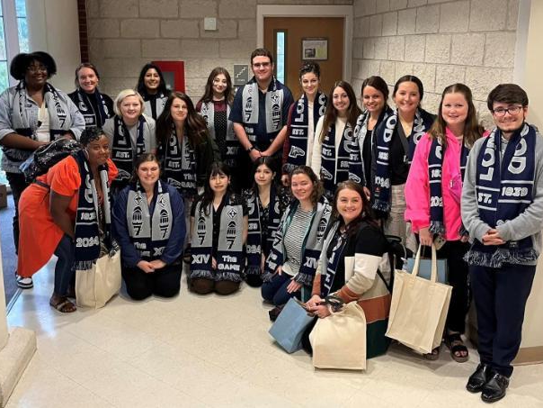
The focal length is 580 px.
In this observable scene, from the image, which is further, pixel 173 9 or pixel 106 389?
pixel 173 9

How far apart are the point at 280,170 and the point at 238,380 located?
1.74m

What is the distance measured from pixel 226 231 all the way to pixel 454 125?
1.68 metres

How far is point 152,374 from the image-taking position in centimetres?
286

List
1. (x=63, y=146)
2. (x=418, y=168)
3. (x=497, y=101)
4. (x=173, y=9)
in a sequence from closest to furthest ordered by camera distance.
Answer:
1. (x=497, y=101)
2. (x=418, y=168)
3. (x=63, y=146)
4. (x=173, y=9)

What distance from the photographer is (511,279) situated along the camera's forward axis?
254 cm

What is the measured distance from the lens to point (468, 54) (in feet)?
11.4

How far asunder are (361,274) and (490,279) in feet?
1.98

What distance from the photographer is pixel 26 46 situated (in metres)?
6.46

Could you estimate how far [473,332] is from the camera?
125 inches

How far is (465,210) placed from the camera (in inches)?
103

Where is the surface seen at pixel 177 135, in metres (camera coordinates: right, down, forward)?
(-0.67, -0.49, 4.10)

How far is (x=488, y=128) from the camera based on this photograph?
10.6ft

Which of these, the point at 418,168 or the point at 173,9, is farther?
the point at 173,9

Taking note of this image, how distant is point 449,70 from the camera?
12.2 ft

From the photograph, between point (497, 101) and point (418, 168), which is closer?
point (497, 101)

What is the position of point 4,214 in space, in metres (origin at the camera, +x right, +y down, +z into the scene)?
(-2.66, 0.11, 5.78)

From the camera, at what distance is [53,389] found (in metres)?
2.73

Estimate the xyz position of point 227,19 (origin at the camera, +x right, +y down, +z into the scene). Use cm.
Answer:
(-43, -181, 567)

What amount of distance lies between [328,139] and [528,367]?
5.73 feet

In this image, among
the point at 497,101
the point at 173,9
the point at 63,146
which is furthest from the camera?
the point at 173,9

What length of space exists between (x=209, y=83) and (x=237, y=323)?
1.82 m

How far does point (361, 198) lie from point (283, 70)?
313 cm
